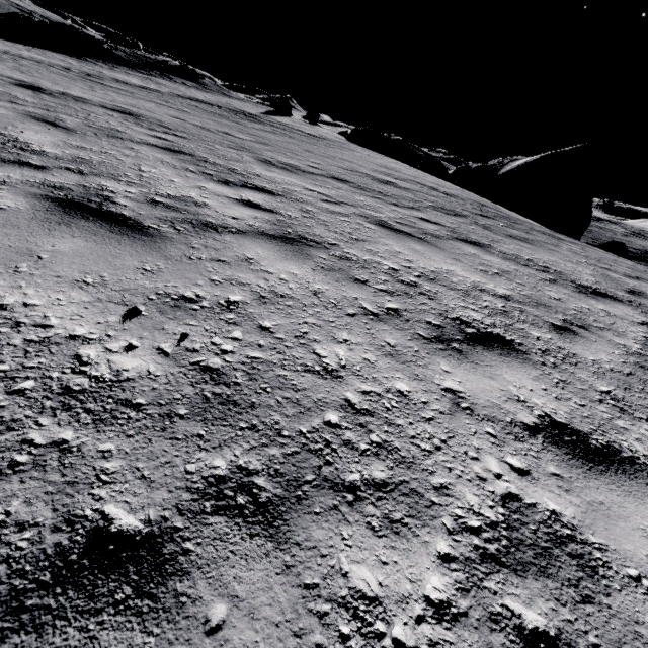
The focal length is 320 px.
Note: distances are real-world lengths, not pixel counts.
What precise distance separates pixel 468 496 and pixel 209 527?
40.9 inches

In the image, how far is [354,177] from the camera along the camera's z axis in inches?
383

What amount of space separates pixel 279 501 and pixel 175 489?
0.35m

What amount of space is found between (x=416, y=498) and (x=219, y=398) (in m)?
0.93

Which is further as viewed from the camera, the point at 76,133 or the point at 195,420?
the point at 76,133

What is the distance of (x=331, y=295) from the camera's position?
2652 millimetres

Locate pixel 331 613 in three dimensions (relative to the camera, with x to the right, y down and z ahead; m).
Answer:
(0.02, 0.82, 0.92)

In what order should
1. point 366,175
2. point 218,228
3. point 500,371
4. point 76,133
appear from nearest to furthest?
point 500,371
point 218,228
point 76,133
point 366,175

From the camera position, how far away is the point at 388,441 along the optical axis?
151 centimetres

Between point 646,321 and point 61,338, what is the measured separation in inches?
259

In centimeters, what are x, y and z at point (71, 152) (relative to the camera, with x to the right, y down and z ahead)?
(-319, -217, 410)

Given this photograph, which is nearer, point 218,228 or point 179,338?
point 179,338

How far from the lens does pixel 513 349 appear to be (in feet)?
8.88

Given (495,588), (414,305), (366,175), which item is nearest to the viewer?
(495,588)

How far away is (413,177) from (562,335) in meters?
13.5

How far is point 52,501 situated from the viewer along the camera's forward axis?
38.1 inches

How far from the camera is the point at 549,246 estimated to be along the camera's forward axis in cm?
826

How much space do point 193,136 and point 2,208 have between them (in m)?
7.12

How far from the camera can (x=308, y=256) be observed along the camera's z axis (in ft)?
10.6

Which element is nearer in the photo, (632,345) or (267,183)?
(632,345)

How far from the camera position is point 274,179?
6.23 metres

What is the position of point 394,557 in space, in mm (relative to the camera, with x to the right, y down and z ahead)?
(237, 786, 1092)

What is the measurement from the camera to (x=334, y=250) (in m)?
3.62
